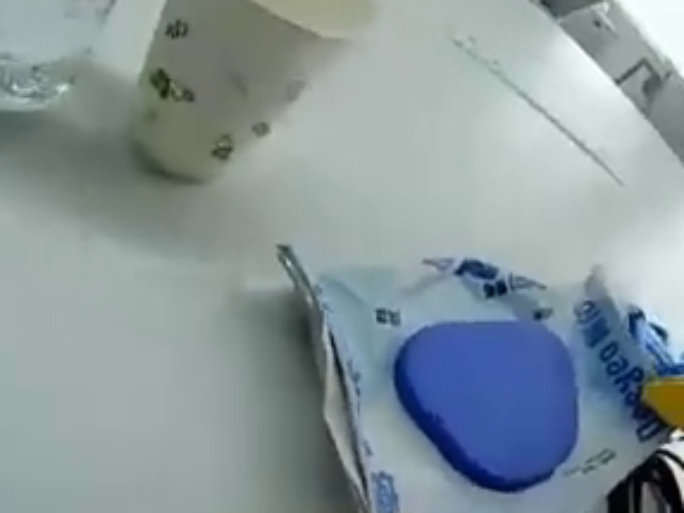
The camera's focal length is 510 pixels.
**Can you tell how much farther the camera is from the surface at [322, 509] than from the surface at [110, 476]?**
About 28 millimeters

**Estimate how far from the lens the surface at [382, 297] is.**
About 191 millimeters

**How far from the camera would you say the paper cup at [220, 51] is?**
About 128 millimeters

